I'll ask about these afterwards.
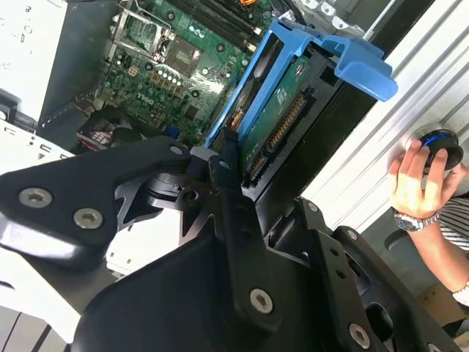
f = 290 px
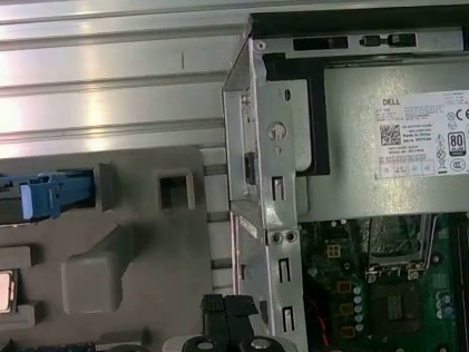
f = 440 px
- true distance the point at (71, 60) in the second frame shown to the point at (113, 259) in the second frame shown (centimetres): 21
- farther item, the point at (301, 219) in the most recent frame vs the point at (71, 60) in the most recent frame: point at (71, 60) in the most recent frame
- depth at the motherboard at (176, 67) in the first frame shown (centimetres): 41
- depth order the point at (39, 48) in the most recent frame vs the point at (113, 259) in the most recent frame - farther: point at (39, 48) in the most recent frame
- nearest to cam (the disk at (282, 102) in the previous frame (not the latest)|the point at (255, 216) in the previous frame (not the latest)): point at (255, 216) in the previous frame (not the latest)
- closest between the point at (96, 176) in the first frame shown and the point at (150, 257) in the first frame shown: point at (96, 176) in the first frame shown
